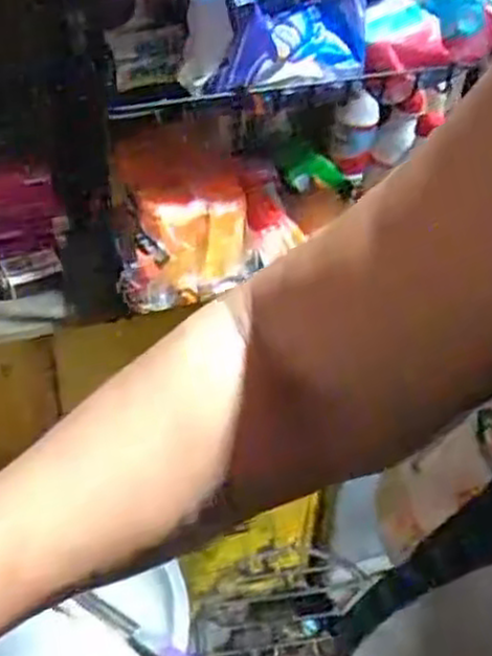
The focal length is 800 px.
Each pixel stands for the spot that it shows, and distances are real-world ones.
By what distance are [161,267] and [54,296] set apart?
137 millimetres

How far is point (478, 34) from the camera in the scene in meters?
0.578

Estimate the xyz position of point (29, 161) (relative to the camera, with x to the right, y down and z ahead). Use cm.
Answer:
(-19.4, -14.9, 69.4)

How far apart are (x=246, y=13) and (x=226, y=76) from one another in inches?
1.76

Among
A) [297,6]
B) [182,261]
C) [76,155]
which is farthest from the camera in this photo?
[76,155]

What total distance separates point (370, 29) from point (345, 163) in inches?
8.89

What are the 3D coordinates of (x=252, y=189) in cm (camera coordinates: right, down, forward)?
(0.7, -13.8, 78.0)

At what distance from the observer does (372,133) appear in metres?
0.757

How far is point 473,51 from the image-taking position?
0.586 m

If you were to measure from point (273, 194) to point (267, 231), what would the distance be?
125 mm

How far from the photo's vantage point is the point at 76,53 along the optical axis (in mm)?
609

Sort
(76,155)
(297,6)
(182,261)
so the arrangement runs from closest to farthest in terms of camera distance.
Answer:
(297,6) → (182,261) → (76,155)

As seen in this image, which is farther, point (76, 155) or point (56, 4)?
point (76, 155)

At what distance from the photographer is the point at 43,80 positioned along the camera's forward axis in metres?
0.624

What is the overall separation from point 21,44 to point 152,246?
18.6 cm

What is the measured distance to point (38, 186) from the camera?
2.353ft

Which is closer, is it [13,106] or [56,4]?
[56,4]

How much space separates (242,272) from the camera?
65.4 centimetres

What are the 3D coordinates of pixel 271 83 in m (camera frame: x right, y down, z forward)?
(0.018, -0.172, 0.542)

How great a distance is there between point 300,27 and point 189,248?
189 millimetres

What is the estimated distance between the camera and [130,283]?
0.605m

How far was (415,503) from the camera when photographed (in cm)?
30.6

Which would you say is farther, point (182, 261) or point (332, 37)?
point (182, 261)
